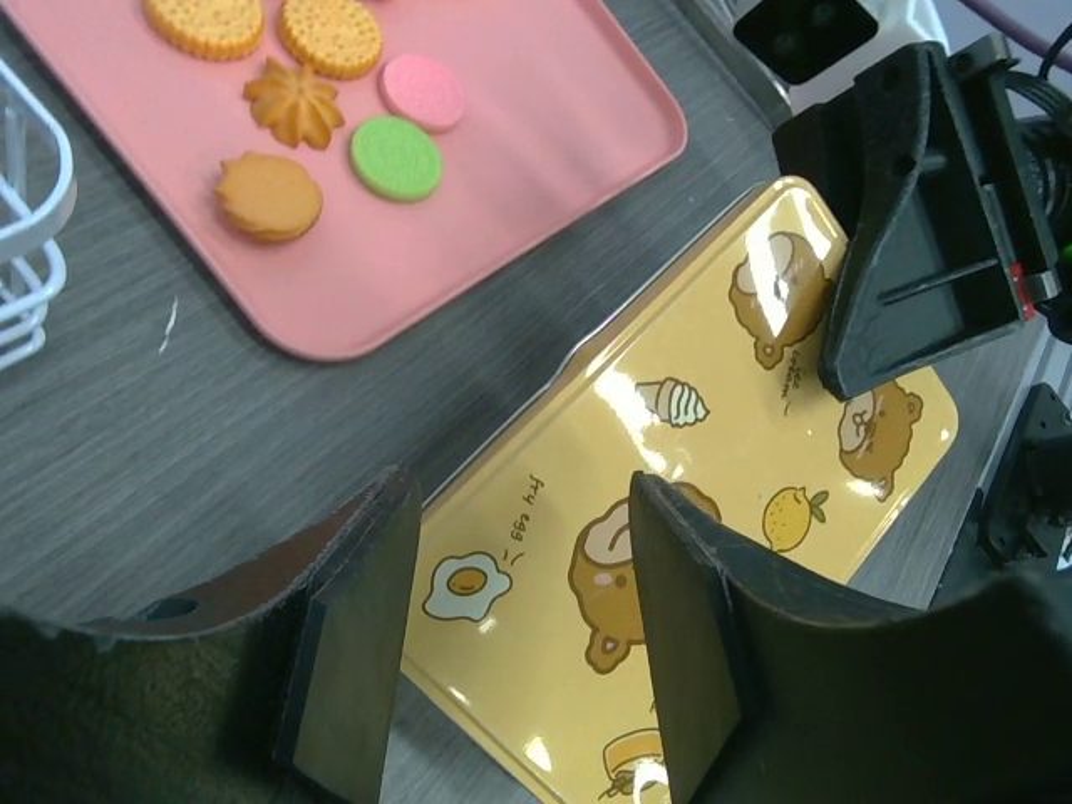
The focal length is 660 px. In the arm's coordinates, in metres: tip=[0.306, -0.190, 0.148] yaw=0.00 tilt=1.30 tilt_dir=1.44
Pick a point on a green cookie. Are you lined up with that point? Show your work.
Green cookie: pixel (396, 159)
Going straight down, the gripper lands at: (481, 509)
Offset right in the picture ≈ -0.014 m
Offset up in the picture ≈ 0.185 m
Picture right, in the arm's axes = (cos(yaw), sin(yaw)) = (cos(0.00), sin(0.00)) = (1.000, 0.000)
Picture up, in the arm's axes = (-sin(yaw), cos(yaw)) = (0.000, 1.000)
Move = offset right × picture right + offset up × picture up = -0.014 × (1.000, 0.000) + 0.185 × (0.000, 1.000) = (-0.014, 0.185) m
Target = tip + move = (0.306, -0.190) + (-0.014, 0.185) = (0.292, -0.005) m
Distance to move = √((-0.014)² + 0.185²) = 0.186 m
Lined up (within 0.02 m)? 0.186 ≥ 0.02, so no
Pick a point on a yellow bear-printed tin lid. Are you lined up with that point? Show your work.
Yellow bear-printed tin lid: pixel (697, 392)
Going straight down, the gripper lands at: (481, 509)
Offset right in the picture ≈ 0.058 m
Offset up in the picture ≈ 0.036 m
Picture right, in the arm's axes = (cos(yaw), sin(yaw)) = (cos(0.00), sin(0.00)) = (1.000, 0.000)
Picture up, in the arm's axes = (-sin(yaw), cos(yaw)) = (0.000, 1.000)
Move = offset right × picture right + offset up × picture up = 0.058 × (1.000, 0.000) + 0.036 × (0.000, 1.000) = (0.058, 0.036) m
Target = tip + move = (0.306, -0.190) + (0.058, 0.036) = (0.364, -0.154) m
Distance to move = √(0.058² + 0.036²) = 0.068 m
Lined up (within 0.02 m)? 0.068 ≥ 0.02, so no
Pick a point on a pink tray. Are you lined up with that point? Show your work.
Pink tray: pixel (572, 118)
Going straight down, the gripper lands at: (481, 509)
Offset right in the picture ≈ 0.086 m
Offset up in the picture ≈ 0.263 m
Picture right, in the arm's axes = (cos(yaw), sin(yaw)) = (cos(0.00), sin(0.00)) = (1.000, 0.000)
Picture up, in the arm's axes = (-sin(yaw), cos(yaw)) = (0.000, 1.000)
Move = offset right × picture right + offset up × picture up = 0.086 × (1.000, 0.000) + 0.263 × (0.000, 1.000) = (0.086, 0.263) m
Target = tip + move = (0.306, -0.190) + (0.086, 0.263) = (0.392, 0.073) m
Distance to move = √(0.086² + 0.263²) = 0.277 m
Lined up (within 0.02 m)? 0.277 ≥ 0.02, so no
